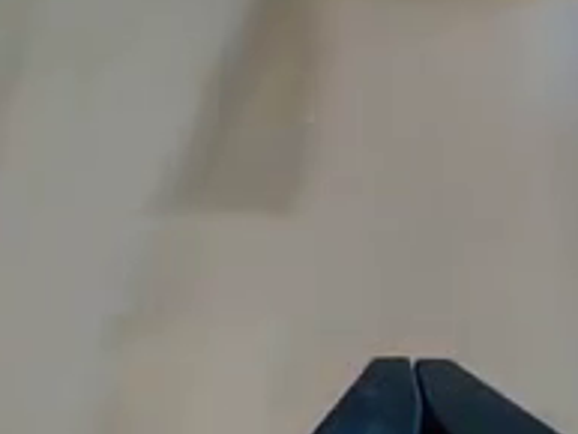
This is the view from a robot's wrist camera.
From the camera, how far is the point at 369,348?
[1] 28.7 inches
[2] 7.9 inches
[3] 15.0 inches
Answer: [2] 7.9 inches
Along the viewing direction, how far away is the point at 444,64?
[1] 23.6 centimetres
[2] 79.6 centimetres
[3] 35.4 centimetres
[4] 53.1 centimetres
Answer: [1] 23.6 centimetres
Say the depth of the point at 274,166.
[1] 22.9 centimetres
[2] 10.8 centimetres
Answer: [1] 22.9 centimetres
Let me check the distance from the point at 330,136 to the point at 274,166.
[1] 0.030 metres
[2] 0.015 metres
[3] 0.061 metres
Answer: [2] 0.015 metres
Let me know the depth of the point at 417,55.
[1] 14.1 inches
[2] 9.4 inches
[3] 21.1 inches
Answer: [2] 9.4 inches
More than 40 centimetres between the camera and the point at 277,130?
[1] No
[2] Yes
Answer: [1] No
